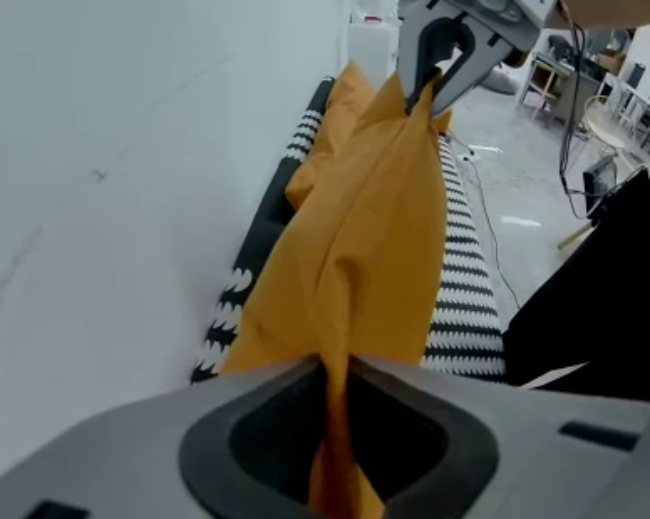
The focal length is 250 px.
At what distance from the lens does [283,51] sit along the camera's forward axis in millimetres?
516

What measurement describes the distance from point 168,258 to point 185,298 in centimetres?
6.9

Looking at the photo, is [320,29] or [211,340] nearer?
[211,340]

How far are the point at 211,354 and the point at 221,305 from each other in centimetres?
8.3

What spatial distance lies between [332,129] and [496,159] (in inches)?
75.84

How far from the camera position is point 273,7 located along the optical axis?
1.315 ft

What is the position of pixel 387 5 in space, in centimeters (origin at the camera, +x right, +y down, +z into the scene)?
(36.9, -148.3, 104.0)

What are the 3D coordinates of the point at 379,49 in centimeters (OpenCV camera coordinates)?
(32.8, -126.0, 120.5)

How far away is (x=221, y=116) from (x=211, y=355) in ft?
1.228

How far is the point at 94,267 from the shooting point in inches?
7.18

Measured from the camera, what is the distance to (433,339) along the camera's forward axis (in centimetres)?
63.1

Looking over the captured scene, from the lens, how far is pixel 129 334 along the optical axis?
231 millimetres

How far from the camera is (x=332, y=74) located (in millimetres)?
1194

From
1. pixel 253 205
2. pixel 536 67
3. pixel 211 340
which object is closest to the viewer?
pixel 211 340

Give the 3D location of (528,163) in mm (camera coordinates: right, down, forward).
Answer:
(1812, -823, 1774)

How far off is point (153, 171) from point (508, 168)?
2340 millimetres

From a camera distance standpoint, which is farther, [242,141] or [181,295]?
[242,141]

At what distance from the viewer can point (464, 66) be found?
0.528 feet

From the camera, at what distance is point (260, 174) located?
52.6 cm

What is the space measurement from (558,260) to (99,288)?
6.461ft

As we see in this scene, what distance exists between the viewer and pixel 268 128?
0.528 metres

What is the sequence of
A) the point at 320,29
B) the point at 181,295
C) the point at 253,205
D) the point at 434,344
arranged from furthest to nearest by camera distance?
the point at 320,29 → the point at 434,344 → the point at 253,205 → the point at 181,295

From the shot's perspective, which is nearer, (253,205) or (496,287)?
(253,205)
